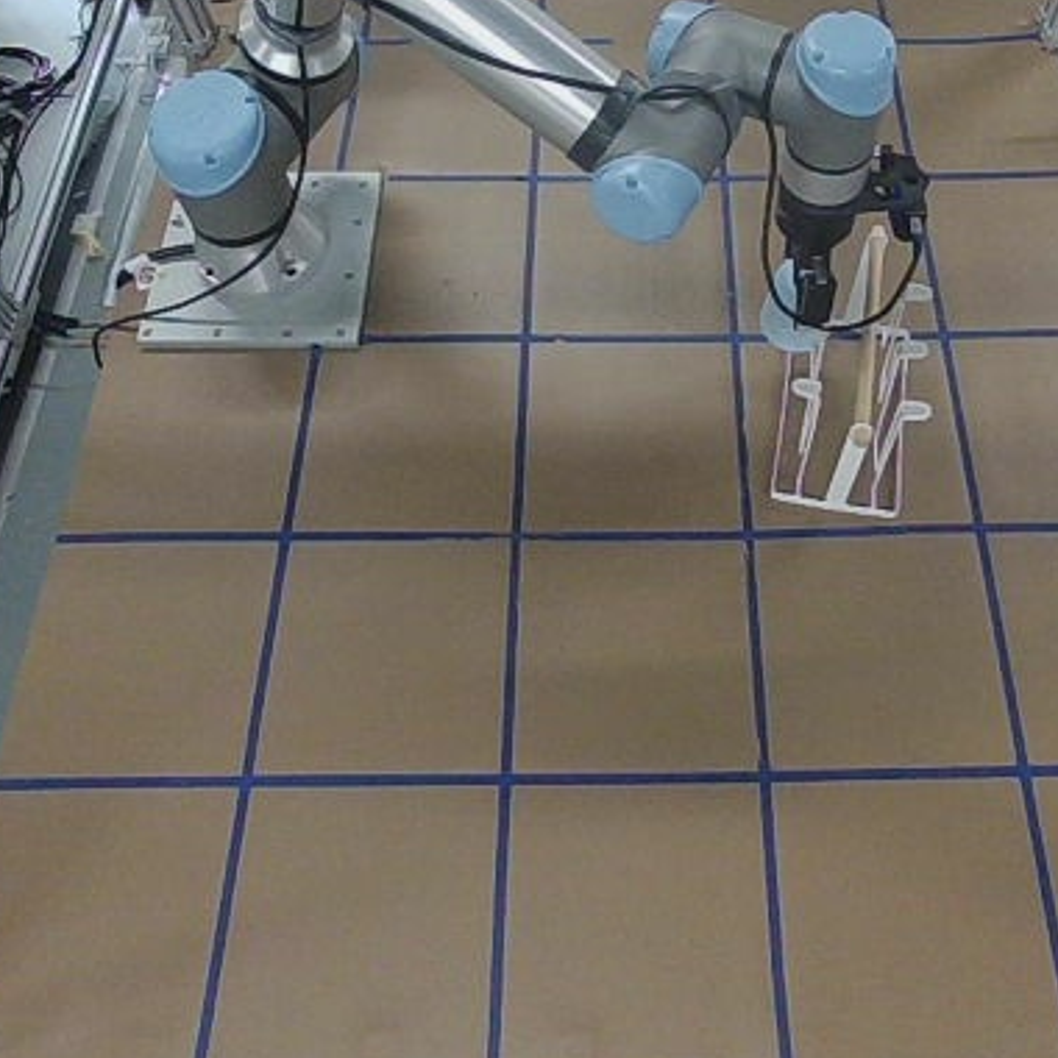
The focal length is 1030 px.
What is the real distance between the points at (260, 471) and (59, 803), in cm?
35.4
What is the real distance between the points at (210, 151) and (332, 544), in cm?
41.2
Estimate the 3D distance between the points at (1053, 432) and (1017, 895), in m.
0.466
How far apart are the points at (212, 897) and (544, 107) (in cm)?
73.2
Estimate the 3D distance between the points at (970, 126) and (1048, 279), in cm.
24.9
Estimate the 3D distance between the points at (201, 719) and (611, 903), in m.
0.418
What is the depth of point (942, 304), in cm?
119.8
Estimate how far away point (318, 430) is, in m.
1.124
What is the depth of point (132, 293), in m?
1.206
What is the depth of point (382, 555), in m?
1.054
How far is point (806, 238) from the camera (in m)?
0.930
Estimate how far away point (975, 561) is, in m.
1.045
